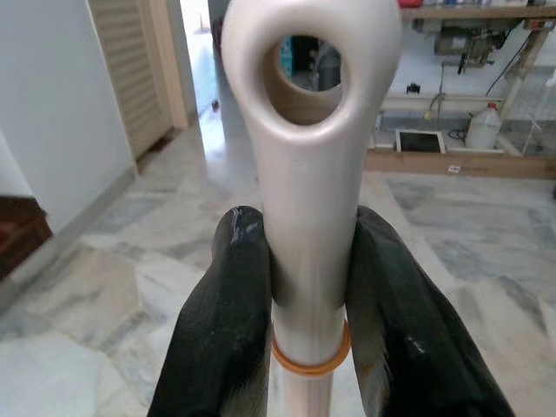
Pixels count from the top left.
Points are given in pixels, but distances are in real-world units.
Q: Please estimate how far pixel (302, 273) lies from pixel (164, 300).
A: 41.8 inches
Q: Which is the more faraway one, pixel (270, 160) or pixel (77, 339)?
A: Pixel (77, 339)
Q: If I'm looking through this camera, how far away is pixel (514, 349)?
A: 35.0 inches
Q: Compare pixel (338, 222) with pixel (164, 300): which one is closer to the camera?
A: Pixel (338, 222)
